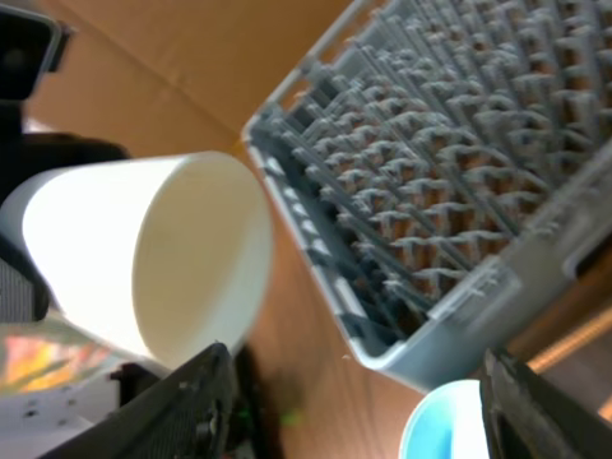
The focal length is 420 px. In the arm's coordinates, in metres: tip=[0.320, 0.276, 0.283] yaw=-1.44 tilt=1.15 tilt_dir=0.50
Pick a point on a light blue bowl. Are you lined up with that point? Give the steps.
Light blue bowl: pixel (444, 434)
Spot straight below the gripper: below the image
Offset right in the image ≈ -0.117 m
Offset up in the image ≈ 0.026 m
Image right, in the arm's axes = (cos(yaw), sin(yaw)) = (cos(-1.44), sin(-1.44)) = (0.130, -0.991)
Image up, in the arm's axes = (-sin(yaw), cos(yaw)) = (0.991, 0.130)
Move = offset right × image right + offset up × image up = -0.117 × (0.130, -0.991) + 0.026 × (0.991, 0.130) = (0.011, 0.119) m
New position = tip + move = (0.320, 0.276) + (0.011, 0.119) = (0.331, 0.395) m
Distance to move = √(0.011² + 0.119²) = 0.120 m
Lined up (within 0.02 m)? 0.120 ≥ 0.02, so no
